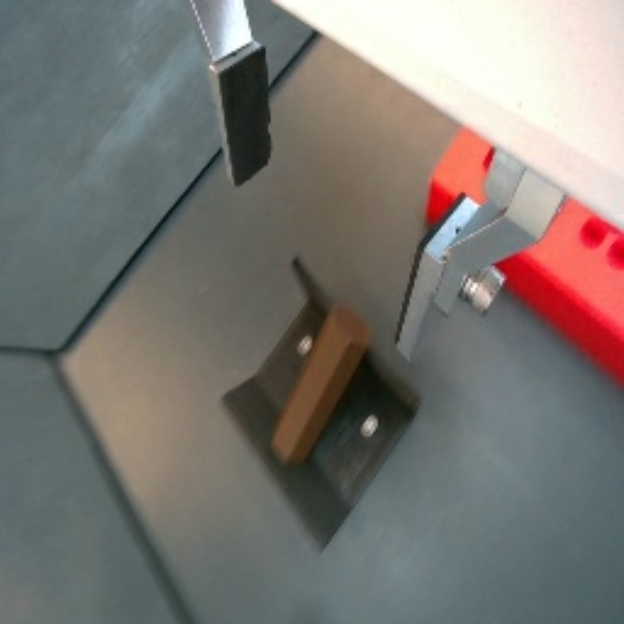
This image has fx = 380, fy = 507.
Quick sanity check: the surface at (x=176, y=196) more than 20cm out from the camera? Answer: Yes
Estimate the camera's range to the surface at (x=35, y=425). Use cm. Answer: 35.3cm
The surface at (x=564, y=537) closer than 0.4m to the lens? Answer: Yes
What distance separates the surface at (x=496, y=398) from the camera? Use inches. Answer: 12.0in
